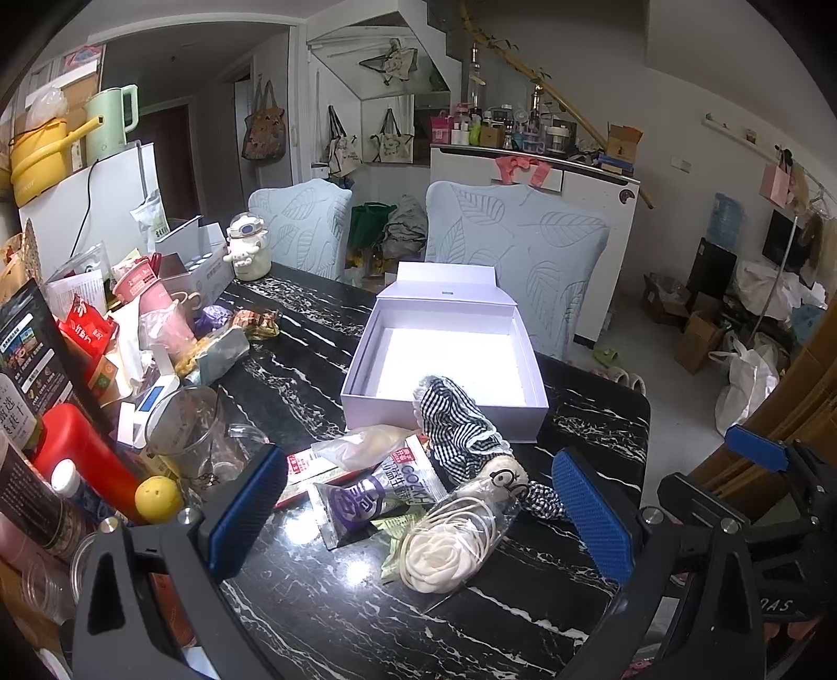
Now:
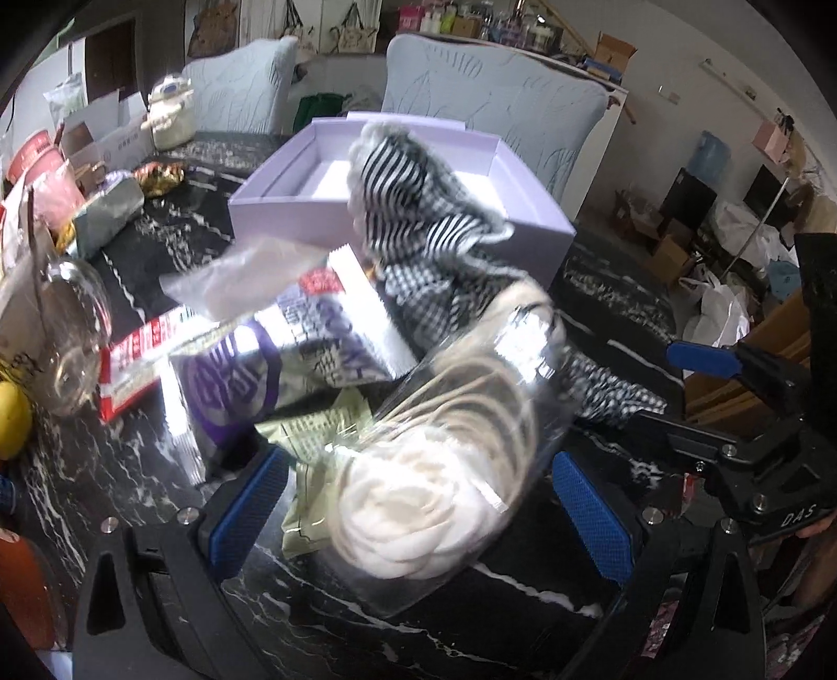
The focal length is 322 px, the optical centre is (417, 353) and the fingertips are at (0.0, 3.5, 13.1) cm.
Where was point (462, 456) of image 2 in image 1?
[462, 537]
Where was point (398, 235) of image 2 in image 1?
[439, 432]
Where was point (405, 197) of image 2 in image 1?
[442, 415]
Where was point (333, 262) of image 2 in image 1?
[408, 444]
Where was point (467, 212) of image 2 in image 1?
[473, 421]
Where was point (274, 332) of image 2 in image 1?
[382, 482]
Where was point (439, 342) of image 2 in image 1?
[460, 482]
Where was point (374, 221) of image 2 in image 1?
[427, 424]
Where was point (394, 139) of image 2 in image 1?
[435, 386]
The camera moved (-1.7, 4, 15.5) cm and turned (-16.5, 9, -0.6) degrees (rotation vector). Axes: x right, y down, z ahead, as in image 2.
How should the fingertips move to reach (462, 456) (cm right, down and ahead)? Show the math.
In image 1: (462, 537)
Lens distortion: too large to triangulate
Depth by eye ≈ 9.6 cm
Right of the camera = (x - centre x) · depth / focal length = (462 - 417) · 9.6 / 322 = 1.3 cm
Down from the camera = (y - centre y) · depth / focal length = (456 - 353) · 9.6 / 322 = 3.1 cm
Offset = (right, down, depth) - fingertips = (1.3, 3.1, 9.6) - (0.0, 3.5, 13.1) = (1.3, -0.4, -3.5) cm
If I closed now, would that point be between the fingertips? maybe
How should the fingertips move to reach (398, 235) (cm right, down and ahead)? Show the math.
In image 1: (439, 432)
Lens distortion: small
With the camera's turn undone = (439, 432) rotated by (16.5, -9, 0.6) degrees = (388, 338)
Shift in y = 338 - 235 = 103 px
Pixels from centre = 338 - 353 = -15 px
Depth = (focal length · move down - pixels from centre · move ahead) / shift = (322 · 4 - (-15) · 15.5) / 103 = (1288 - (-232.5)) / 103 = 1520.5 / 103 = 14.8 cm
Right of the camera ≈ -0.9 cm
Down from the camera ≈ -5.7 cm
Offset = (right, down, depth) - fingertips = (-0.9, -5.7, 14.8) - (0.0, 3.5, 13.1) = (-0.9, -9.2, 1.7) cm
If I closed now, would that point be between the fingertips? no
